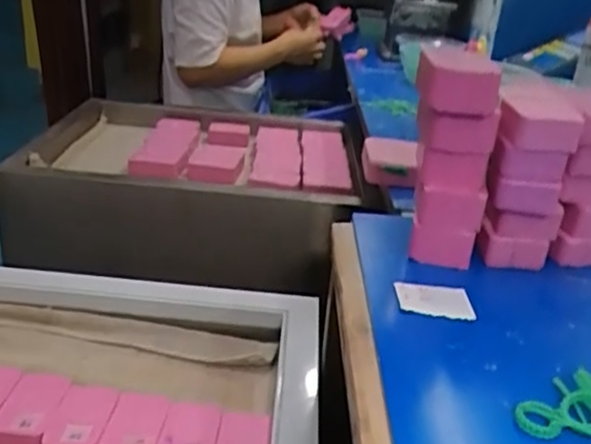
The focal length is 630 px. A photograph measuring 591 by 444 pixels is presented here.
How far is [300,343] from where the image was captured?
63.0 centimetres

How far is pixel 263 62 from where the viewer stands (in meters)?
1.302

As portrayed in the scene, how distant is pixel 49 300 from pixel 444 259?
1.403ft

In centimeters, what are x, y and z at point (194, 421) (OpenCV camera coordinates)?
(-8.5, 16.8, 53.2)

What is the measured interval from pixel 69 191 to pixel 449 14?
2.930ft

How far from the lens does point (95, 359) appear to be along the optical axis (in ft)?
2.103

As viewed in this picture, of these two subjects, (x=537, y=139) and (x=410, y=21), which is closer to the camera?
(x=537, y=139)

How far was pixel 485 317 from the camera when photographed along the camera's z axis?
413 mm

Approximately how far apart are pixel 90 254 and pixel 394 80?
24.84 inches

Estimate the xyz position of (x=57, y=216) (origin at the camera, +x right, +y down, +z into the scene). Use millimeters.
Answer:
(-324, -8, 862)

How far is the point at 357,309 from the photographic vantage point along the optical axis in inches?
15.97

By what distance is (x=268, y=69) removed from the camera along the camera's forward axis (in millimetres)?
1335

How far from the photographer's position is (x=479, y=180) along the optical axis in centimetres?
45.3

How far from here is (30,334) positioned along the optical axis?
68.0cm

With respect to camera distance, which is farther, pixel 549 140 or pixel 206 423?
pixel 206 423

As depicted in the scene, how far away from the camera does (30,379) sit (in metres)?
0.570

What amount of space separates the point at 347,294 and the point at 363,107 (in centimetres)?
58.6

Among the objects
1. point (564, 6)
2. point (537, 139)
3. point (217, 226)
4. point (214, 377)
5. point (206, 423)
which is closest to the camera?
point (537, 139)

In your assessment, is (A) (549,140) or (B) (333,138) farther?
(B) (333,138)

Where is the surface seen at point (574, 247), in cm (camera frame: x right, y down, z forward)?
(21.4, 2.0, 48.7)

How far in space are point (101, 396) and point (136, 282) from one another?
168 mm

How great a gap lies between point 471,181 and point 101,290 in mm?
420

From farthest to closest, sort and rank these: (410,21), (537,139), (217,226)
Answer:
(410,21)
(217,226)
(537,139)
